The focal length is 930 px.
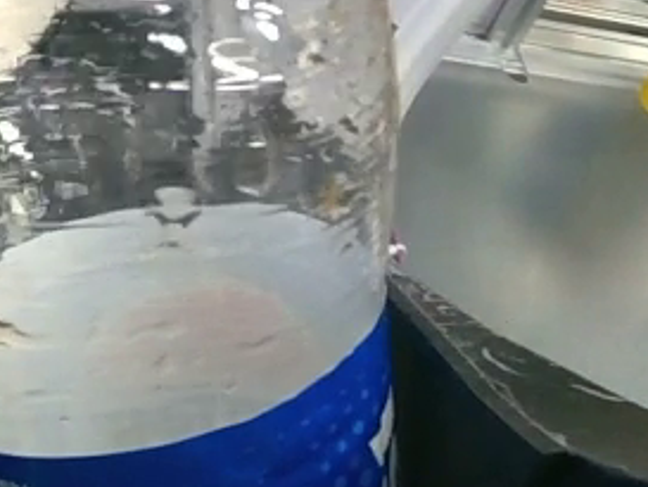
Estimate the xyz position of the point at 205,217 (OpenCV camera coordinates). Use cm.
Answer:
(-1.1, -0.2, 8.6)

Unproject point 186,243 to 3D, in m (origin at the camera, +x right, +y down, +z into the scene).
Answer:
(-0.013, 0.000, 0.086)

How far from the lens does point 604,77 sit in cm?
91.0

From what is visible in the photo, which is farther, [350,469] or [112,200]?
[350,469]

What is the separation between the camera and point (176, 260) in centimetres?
8.6

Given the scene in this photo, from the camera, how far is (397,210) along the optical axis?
0.72 meters

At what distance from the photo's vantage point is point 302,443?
0.10 m

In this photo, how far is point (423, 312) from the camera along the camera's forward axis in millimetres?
123

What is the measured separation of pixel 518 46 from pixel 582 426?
2.781 feet

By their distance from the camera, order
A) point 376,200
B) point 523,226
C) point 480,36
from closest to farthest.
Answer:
point 376,200 < point 523,226 < point 480,36

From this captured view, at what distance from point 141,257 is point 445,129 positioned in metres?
0.72

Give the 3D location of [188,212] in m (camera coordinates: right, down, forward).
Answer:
(-0.013, -0.003, 0.085)

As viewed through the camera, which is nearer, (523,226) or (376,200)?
(376,200)

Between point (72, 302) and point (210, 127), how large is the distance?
0.02 m

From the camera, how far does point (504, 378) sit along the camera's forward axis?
3.99 inches

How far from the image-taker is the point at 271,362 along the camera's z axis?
0.10 meters

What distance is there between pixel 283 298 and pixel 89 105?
29 mm

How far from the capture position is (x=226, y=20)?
80mm

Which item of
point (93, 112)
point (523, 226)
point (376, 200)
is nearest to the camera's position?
point (93, 112)

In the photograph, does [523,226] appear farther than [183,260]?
Yes

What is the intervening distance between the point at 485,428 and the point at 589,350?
620mm

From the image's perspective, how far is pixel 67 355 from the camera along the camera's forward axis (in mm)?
86
